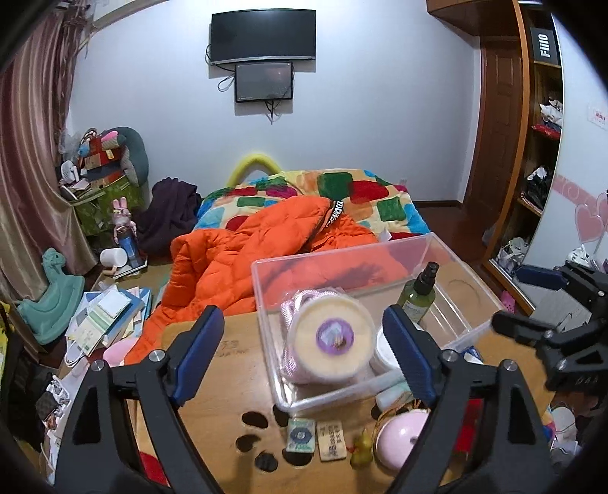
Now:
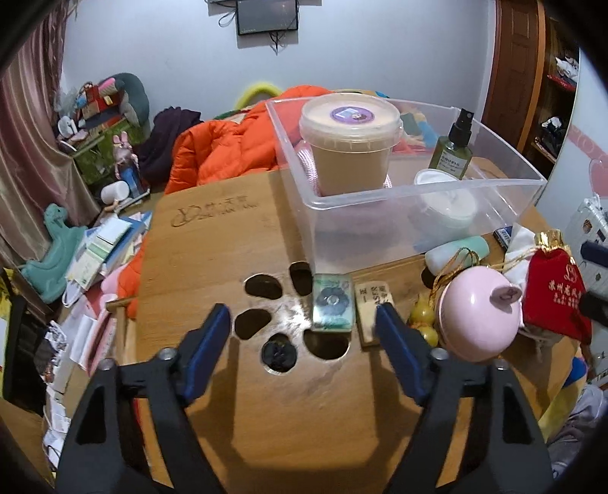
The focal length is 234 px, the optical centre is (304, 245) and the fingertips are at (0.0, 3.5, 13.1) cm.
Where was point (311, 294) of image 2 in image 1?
[287, 427]
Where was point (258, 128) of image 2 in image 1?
[249, 254]
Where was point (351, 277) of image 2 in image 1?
[315, 419]
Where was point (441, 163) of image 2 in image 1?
[405, 309]
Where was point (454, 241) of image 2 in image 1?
[403, 382]
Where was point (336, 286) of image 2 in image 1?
[304, 426]
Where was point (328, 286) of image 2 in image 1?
[298, 426]
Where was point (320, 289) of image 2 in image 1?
[293, 427]
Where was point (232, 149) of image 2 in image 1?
[225, 274]
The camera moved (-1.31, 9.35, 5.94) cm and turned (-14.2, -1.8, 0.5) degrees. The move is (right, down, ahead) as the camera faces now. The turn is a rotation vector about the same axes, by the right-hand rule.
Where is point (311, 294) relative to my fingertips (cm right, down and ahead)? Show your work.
Match in image 1: (287, 427)
Lens distortion: too large to triangulate
Depth ≈ 15.1 cm
Right of the camera = (x − centre x) × depth ÷ focal length = (311 − 304) × 15.1 ÷ 234 = 0.5 cm
Down from the camera = (y − centre y) × depth ÷ focal length = (294 − 245) × 15.1 ÷ 234 = 3.2 cm
Offset = (right, down, depth) − fingertips = (0.5, 3.2, 15.1) − (0.0, 3.5, 13.1) = (0.5, -0.3, 2.0) cm
Between the fingers? no
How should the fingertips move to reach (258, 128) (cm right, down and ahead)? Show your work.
Match in image 1: (249, 254)
Lens distortion: too large to triangulate
Depth ≈ 29.3 cm
Right of the camera ≈ -6.4 cm
Down from the camera ≈ -16.4 cm
Offset = (right, down, depth) − fingertips = (-6.4, -16.4, 29.3) − (0.0, 3.5, 13.1) = (-6.4, -19.9, 16.2) cm
Between the fingers? no
